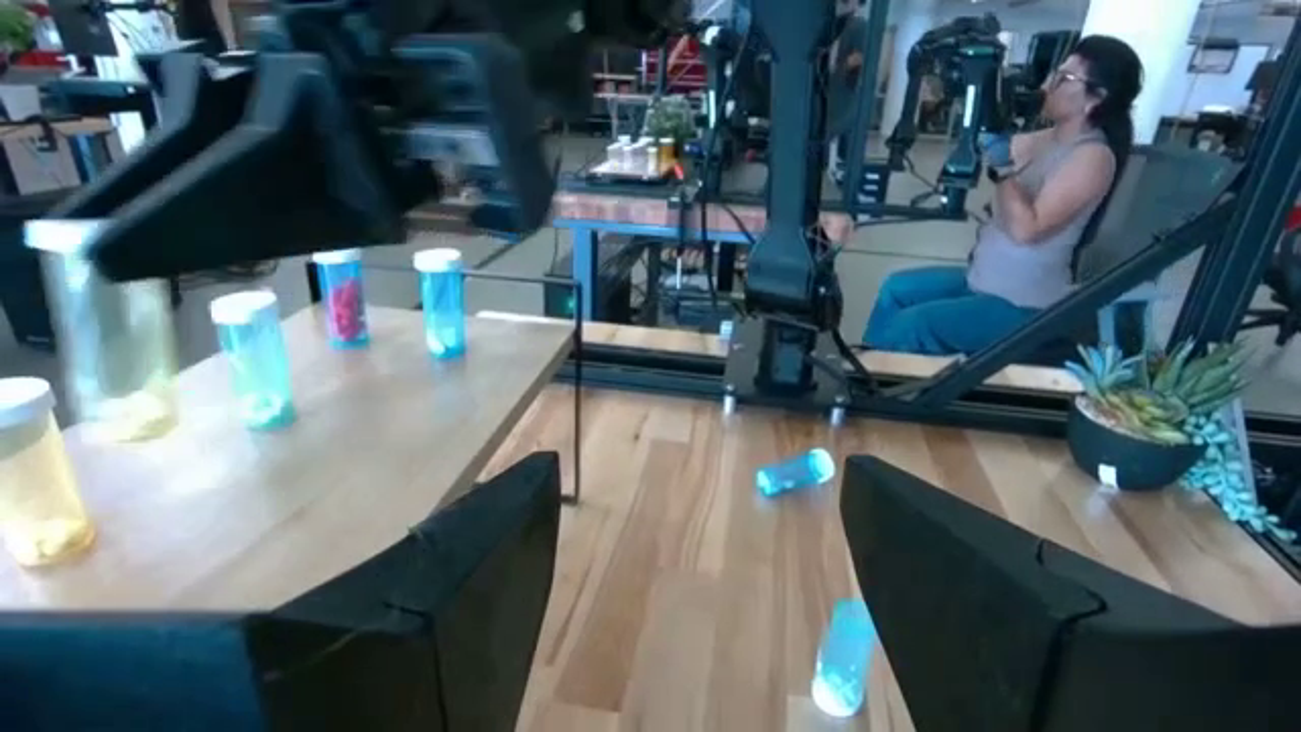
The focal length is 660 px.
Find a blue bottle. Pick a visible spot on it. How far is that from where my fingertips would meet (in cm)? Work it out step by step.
Where the fingertips would meet: at (715, 486), depth ≈ 11.0 cm
Blue bottle: at (850, 631), depth ≈ 33.1 cm
Forward = object depth − fingertip depth = 33.1 − 11.0 = 22.1 cm
Right of the fingertips ≈ 8.9 cm
Down from the fingertips ≈ 11.2 cm
Distance = √(forward² + right² + down²) = √(22.1² + 8.9² + 11.2²) = 26.3 cm
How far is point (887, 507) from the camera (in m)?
0.09
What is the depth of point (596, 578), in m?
0.44
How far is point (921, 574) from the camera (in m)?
0.08
